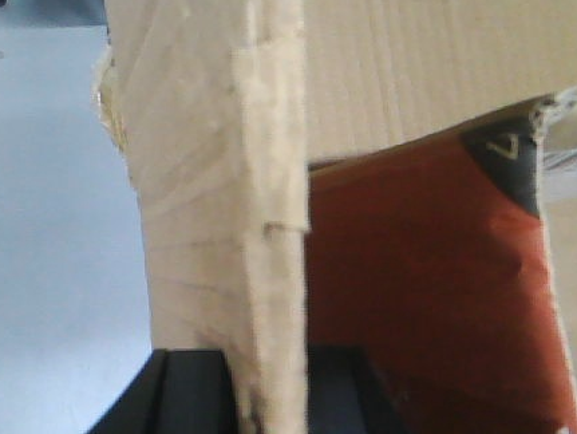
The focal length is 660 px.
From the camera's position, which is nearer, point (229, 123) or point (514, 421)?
point (229, 123)

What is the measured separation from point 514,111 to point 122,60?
4.36 inches

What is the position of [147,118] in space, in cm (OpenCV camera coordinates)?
(-3.5, -2.4, 16.1)

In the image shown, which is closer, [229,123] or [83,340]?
[229,123]

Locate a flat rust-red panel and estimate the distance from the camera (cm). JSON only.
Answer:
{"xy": [422, 312], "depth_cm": 17.2}

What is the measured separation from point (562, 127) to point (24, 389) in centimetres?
112.8

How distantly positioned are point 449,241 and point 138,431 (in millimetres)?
92

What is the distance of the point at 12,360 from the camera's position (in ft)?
3.395

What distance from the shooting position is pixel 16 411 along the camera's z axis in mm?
1106

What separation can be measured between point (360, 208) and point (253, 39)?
4.49 inches

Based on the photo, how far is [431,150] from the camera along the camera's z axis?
0.510ft

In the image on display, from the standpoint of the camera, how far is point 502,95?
315 millimetres

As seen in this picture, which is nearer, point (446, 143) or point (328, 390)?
point (328, 390)

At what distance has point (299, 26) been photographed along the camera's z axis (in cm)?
8.6

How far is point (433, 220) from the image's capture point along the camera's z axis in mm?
159

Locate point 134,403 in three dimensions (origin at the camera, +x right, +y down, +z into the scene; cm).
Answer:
(-2.1, 2.5, 8.9)

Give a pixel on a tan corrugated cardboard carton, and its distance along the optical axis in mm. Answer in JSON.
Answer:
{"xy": [435, 18], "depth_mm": 308}

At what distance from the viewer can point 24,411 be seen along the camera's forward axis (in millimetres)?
1133

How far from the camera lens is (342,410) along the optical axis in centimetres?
8.8
